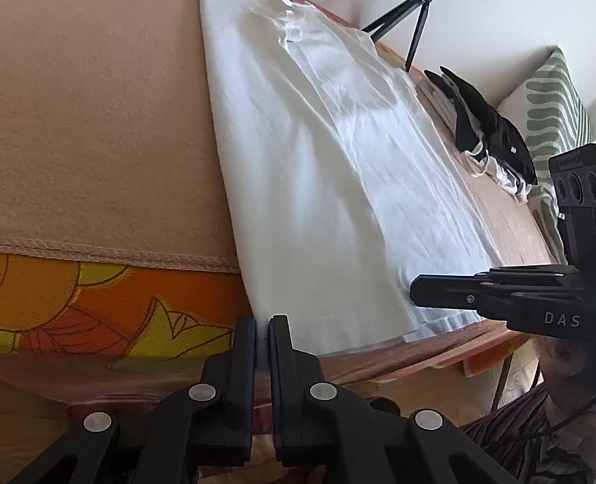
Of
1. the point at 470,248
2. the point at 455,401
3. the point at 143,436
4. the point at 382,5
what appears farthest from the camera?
the point at 455,401

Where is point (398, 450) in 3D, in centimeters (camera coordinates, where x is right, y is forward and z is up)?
(2.5, 6.7, -4.9)

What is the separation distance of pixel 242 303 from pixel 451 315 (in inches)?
6.38

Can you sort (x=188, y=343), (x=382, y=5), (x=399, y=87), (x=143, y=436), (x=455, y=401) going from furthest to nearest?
(x=455, y=401), (x=382, y=5), (x=399, y=87), (x=188, y=343), (x=143, y=436)

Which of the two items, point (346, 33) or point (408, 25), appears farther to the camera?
point (408, 25)

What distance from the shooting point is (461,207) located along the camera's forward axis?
0.344 meters

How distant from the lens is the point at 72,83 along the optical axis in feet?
0.497

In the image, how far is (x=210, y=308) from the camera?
0.447ft

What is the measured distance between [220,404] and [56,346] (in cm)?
6.8

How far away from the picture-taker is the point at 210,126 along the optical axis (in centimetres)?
19.2

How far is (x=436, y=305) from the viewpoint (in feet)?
0.629

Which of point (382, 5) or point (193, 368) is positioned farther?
point (382, 5)

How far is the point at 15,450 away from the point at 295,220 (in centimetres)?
45.6

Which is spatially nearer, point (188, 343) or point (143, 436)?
point (143, 436)

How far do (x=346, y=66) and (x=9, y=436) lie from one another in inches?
25.45

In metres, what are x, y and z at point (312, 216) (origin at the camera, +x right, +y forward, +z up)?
(0.008, 0.182, 0.014)

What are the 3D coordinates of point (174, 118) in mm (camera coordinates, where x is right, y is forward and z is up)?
(-71, 179, 73)

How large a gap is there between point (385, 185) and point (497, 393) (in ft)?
2.972

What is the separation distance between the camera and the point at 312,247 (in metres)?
0.172

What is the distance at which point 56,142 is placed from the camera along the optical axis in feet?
0.426

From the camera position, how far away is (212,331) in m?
0.132

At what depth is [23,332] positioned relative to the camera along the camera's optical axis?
89 millimetres
